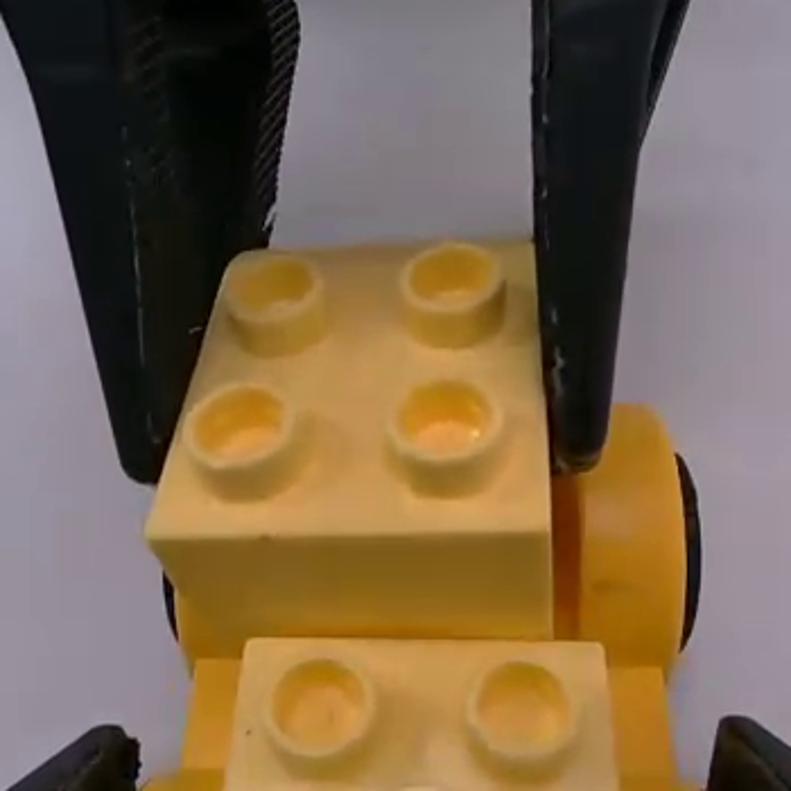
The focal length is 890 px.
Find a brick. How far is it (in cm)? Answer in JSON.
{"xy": [349, 552], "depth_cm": 7.2}
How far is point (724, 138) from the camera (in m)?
0.19
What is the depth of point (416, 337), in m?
0.08
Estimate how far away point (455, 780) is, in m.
0.07
